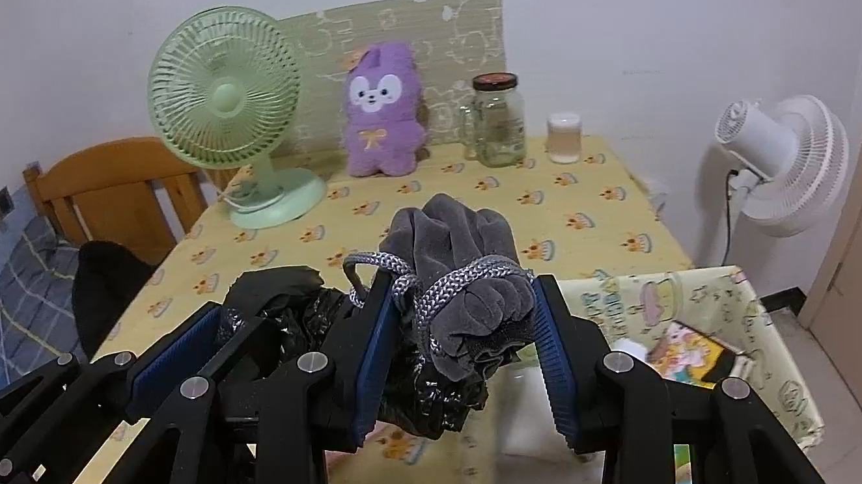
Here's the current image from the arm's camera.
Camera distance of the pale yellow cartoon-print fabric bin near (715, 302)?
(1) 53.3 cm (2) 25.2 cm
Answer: 2
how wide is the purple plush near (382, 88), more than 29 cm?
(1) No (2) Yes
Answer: 1
